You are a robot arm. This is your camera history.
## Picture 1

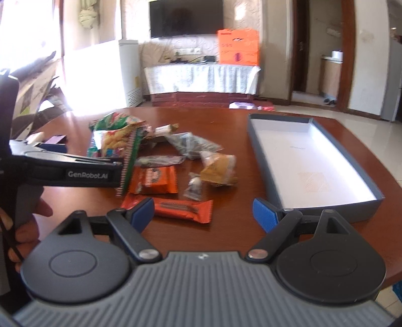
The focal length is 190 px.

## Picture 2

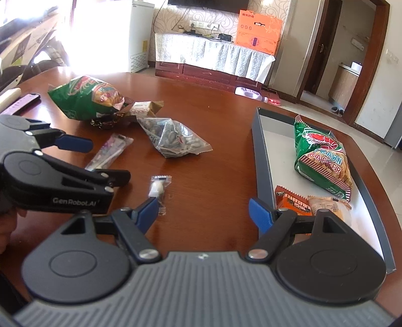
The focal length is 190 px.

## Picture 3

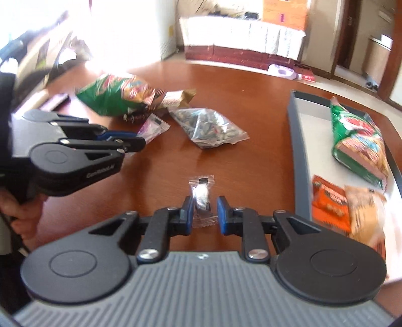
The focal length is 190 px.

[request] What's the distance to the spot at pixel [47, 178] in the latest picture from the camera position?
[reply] 87 mm.
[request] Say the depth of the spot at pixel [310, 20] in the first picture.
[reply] 2364 mm.
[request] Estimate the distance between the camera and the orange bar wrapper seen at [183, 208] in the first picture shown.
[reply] 225 mm.
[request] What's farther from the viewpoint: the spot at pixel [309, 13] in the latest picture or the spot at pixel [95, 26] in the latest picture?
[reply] The spot at pixel [95, 26] in the latest picture.
